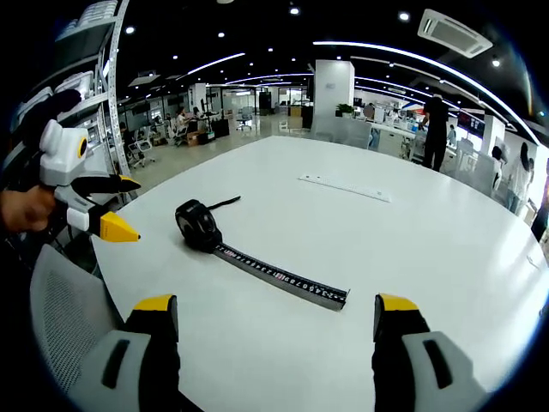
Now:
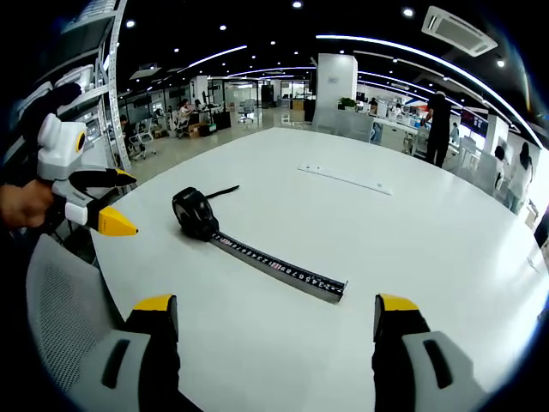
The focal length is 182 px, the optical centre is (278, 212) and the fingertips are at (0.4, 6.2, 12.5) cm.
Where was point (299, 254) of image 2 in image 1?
[302, 263]
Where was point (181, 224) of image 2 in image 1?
[184, 236]
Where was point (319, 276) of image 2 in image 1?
[322, 286]
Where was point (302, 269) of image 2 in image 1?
[305, 279]
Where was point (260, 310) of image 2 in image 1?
[265, 319]
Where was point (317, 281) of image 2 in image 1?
[321, 290]
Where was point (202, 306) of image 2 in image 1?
[207, 315]
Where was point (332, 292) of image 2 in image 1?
[335, 300]
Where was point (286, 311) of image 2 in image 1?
[290, 319]
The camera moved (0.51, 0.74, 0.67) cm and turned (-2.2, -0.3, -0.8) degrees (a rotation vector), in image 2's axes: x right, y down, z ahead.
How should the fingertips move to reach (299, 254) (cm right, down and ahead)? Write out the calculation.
Same point in image 1: (302, 263)
Lens distortion: small
Corrected for the turn = (302, 263) rotated by (2.2, 0.3, 0.8) degrees = (302, 256)
Shift in x = 302 − 299 = 3 px, too small to triangulate
Depth by eye ≈ 28.3 cm
Right of the camera ≈ 3.5 cm
Down from the camera ≈ 6.8 cm
From the fingertips = (right, down, depth) − fingertips = (3.5, 6.8, 28.3) − (0.4, 6.2, 12.5) = (3.1, 0.6, 15.8) cm
Between the fingers? no
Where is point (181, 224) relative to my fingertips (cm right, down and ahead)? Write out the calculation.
Same point in image 1: (184, 236)
Lens distortion: small
Corrected for the turn = (184, 236) rotated by (2.2, 0.3, 0.8) degrees = (185, 228)
Shift in x = 185 − 181 = 4 px, too small to triangulate
Depth by eye ≈ 30.9 cm
Right of the camera ≈ -18.3 cm
Down from the camera ≈ 2.3 cm
From the fingertips = (right, down, depth) − fingertips = (-18.3, 2.3, 30.9) − (0.4, 6.2, 12.5) = (-18.7, -3.9, 18.4) cm
Between the fingers? no
